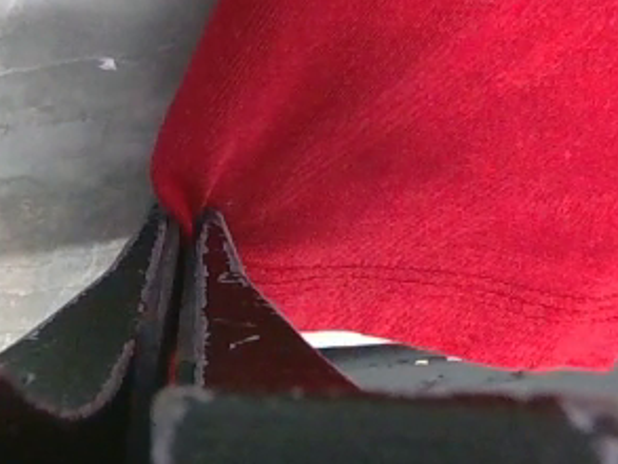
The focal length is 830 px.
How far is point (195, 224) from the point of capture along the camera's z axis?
0.14 m

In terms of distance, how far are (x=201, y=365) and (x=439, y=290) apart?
11.1cm

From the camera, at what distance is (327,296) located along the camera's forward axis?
0.570 feet

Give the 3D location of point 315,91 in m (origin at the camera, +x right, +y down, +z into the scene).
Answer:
(0.001, -0.023, 0.133)

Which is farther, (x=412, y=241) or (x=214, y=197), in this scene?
(x=412, y=241)

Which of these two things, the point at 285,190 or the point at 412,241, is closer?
the point at 285,190

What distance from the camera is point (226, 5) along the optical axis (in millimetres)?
116

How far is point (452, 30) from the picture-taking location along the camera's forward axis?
0.13 metres

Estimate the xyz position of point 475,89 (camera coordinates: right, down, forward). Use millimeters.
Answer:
(29, -25, 146)

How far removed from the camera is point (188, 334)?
0.09m

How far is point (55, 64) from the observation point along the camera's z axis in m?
0.12

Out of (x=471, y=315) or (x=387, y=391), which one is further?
(x=471, y=315)

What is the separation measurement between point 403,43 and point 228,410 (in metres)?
0.11

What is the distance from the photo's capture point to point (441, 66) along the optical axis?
0.14 metres

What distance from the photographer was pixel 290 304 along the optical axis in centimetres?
17.1

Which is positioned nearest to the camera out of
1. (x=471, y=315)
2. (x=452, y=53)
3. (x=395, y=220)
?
(x=452, y=53)

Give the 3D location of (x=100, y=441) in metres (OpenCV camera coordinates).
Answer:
(-0.012, 0.012, 0.048)

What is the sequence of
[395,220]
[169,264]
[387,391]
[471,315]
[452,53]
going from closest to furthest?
[387,391]
[169,264]
[452,53]
[395,220]
[471,315]

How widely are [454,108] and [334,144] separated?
0.02m

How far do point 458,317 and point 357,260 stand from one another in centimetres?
3.6

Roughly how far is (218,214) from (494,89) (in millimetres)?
53

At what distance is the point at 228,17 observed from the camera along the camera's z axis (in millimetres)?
117

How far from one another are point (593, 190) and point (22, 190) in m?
0.11
